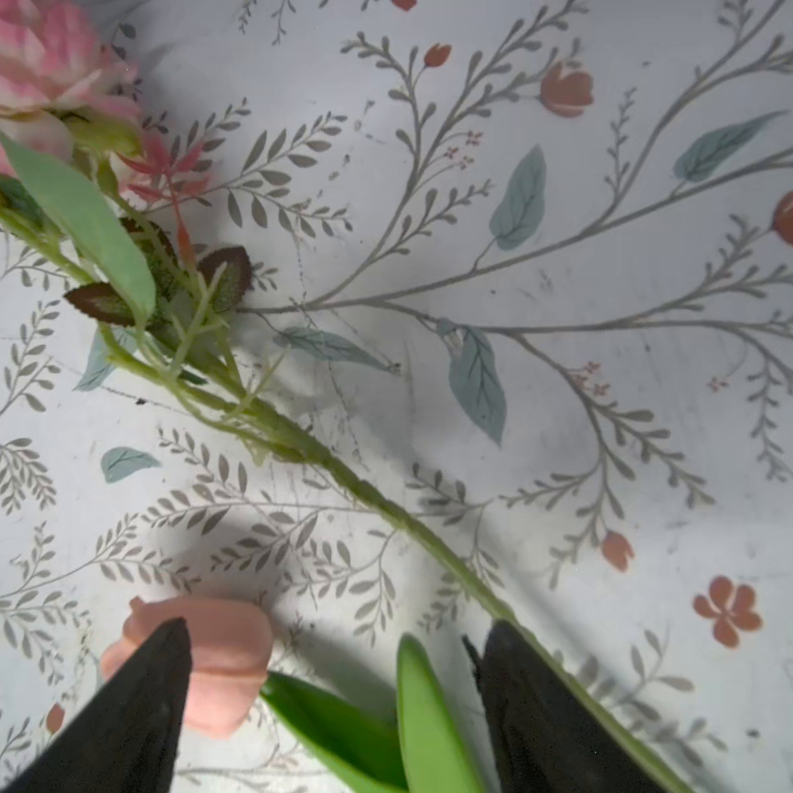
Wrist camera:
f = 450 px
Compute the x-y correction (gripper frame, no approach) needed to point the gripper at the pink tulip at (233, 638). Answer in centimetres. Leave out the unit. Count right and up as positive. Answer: (-2.8, -2.7)
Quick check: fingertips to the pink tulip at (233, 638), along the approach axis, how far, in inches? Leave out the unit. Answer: 0.9
